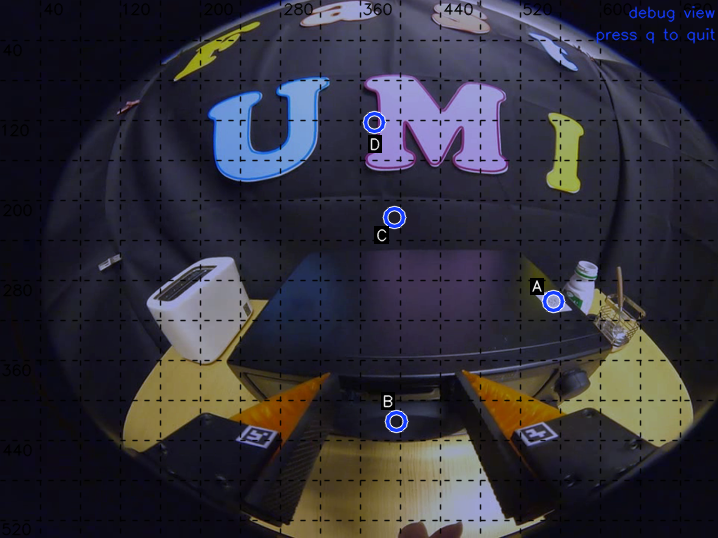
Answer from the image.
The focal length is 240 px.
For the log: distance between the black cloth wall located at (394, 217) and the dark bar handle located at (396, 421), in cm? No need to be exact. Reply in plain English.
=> Somewhere around 53 centimeters.
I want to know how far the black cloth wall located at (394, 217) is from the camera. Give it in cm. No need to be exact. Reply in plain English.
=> Roughly 58 centimeters from the viewpoint.
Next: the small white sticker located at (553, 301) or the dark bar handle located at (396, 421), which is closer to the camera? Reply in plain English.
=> The dark bar handle, it seems.
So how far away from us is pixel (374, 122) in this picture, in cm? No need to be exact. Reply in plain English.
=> Close to 48 centimeters.
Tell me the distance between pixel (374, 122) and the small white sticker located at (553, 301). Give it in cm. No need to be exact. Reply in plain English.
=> approx 55 centimeters
